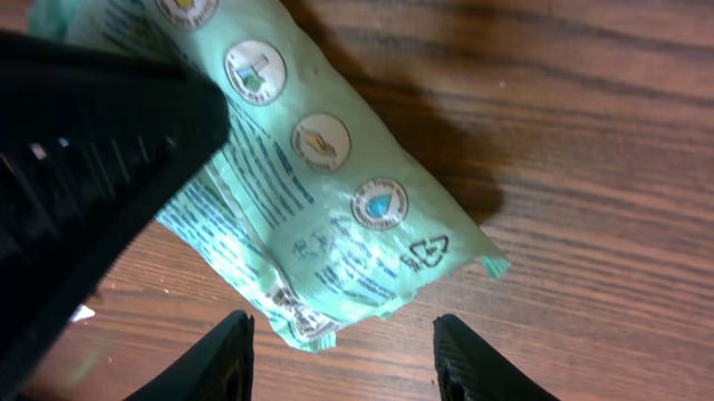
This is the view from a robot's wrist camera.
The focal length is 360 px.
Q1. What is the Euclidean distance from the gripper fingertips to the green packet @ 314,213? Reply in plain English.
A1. Estimated at 3.5 cm.

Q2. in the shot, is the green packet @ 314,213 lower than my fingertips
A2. No.

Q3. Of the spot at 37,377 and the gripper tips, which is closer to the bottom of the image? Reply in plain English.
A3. The spot at 37,377 is nearer the bottom of the image than the gripper tips.

